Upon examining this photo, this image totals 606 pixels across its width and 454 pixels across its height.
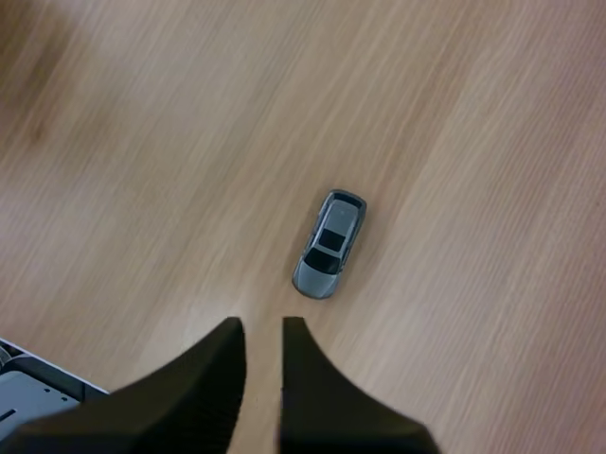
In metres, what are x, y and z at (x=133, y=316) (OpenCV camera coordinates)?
(-0.111, 0.055, 0.236)

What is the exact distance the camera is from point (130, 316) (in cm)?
23.6

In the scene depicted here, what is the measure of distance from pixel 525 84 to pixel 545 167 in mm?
60

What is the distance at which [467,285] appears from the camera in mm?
246

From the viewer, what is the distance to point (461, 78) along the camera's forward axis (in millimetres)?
251

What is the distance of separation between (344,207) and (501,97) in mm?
140

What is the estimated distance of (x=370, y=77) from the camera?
248mm

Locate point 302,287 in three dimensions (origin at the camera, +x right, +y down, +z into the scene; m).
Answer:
(-0.002, 0.035, 0.226)

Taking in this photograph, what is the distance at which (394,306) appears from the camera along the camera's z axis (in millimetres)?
243

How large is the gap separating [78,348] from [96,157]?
125 millimetres

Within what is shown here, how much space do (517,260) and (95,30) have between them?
0.323m

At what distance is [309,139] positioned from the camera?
0.245m

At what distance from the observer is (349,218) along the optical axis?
8.75 inches

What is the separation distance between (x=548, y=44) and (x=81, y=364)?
0.383 metres

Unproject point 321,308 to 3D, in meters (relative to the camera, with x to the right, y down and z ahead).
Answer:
(0.011, 0.051, 0.241)

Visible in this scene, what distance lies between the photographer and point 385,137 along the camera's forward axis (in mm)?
247

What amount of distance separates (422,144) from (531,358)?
0.535ft

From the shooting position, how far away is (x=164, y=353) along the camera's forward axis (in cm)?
23.6
